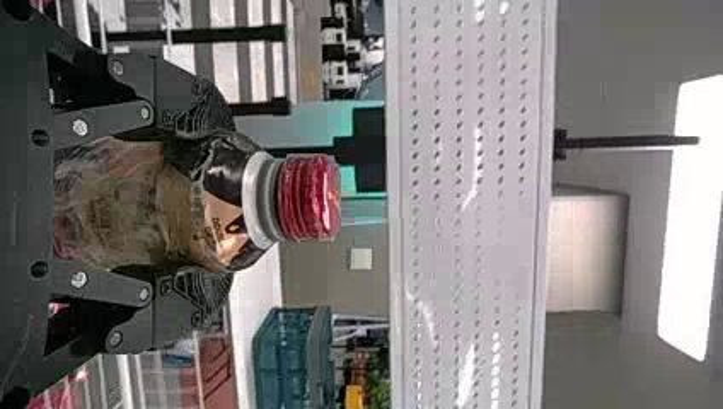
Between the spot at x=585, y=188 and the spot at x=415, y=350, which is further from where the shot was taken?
Between the spot at x=585, y=188 and the spot at x=415, y=350, the one that lies farther from the camera is the spot at x=585, y=188.

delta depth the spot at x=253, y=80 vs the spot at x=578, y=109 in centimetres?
The depth gap between the spot at x=578, y=109 and the farther spot at x=253, y=80 is 131 centimetres.

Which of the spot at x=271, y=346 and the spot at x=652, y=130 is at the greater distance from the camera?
Checking the spot at x=271, y=346 against the spot at x=652, y=130, the farther from the camera turns out to be the spot at x=652, y=130.

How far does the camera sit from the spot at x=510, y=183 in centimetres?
The range from the camera to the spot at x=510, y=183 is 43 centimetres.

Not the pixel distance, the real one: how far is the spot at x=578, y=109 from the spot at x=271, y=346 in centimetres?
The distance of the spot at x=578, y=109 from the spot at x=271, y=346 is about 249 centimetres.

